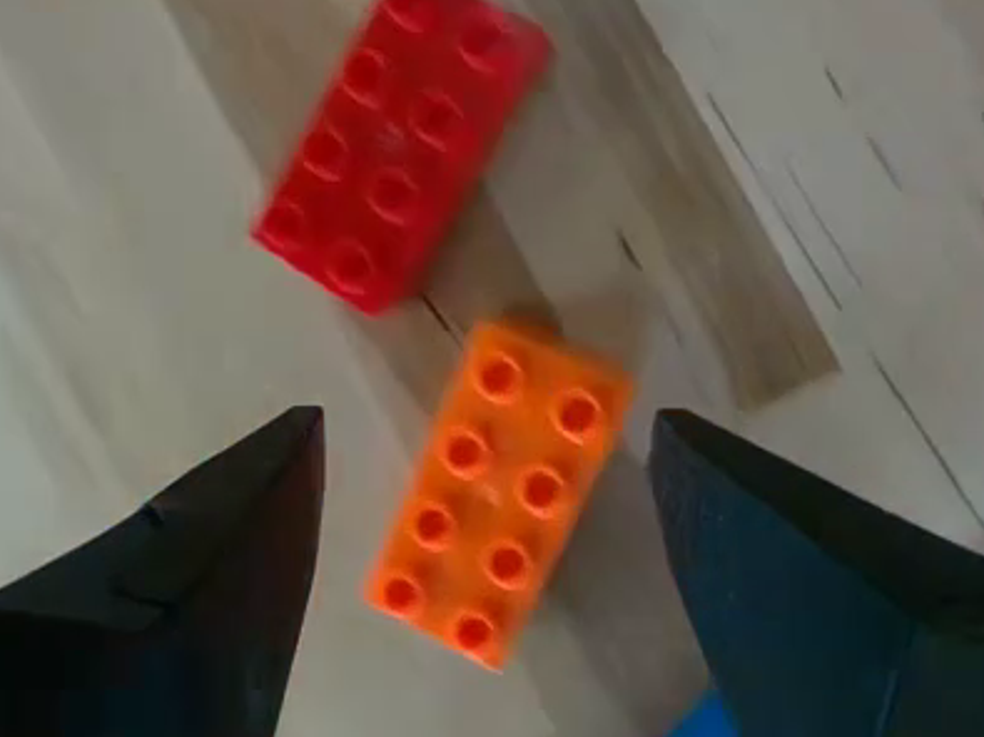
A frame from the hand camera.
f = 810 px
Does the hand show up to the right of the orange block at pixel column 536, row 402 in the frame? Nope
how far and which way, in camera directions (left/right, up/down, forward/back), is the orange block at pixel column 536, row 402 from the red block at pixel column 449, row 56? Use centimeters. right 1.7, down 6.5 and forward 0.5
